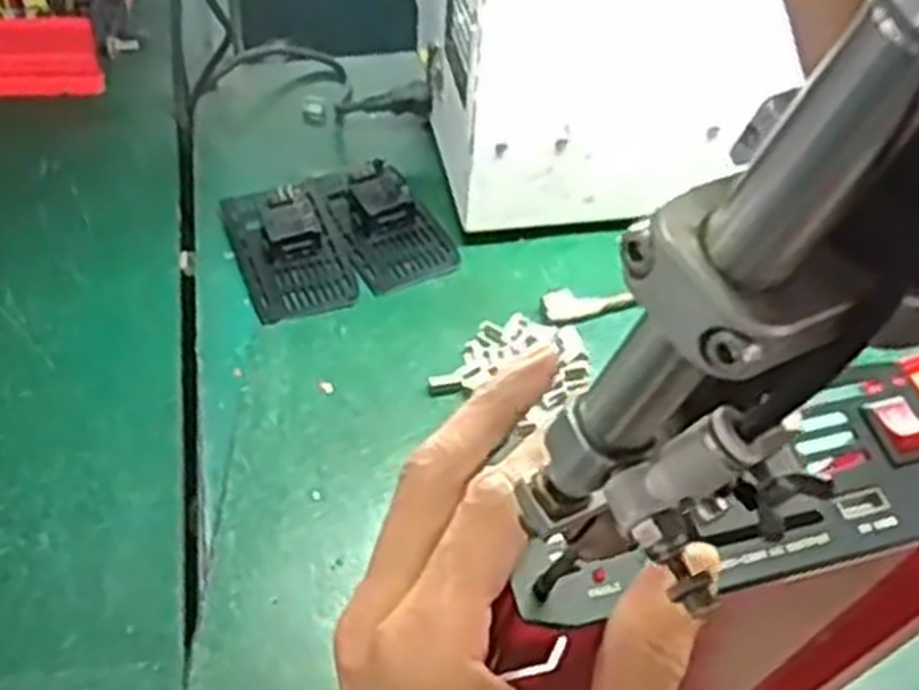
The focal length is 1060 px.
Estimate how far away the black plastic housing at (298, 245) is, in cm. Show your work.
Edge pixels: (268, 190), (313, 315)
Actual size: about 9.3 cm
Size in pixels = sqrt((313 - 268)^2 + (315 - 190)^2) = 133 px
Distance from the camera = focal length * actual size / size in pixels = 1060 * 9.3 / 133 = 74.1 cm
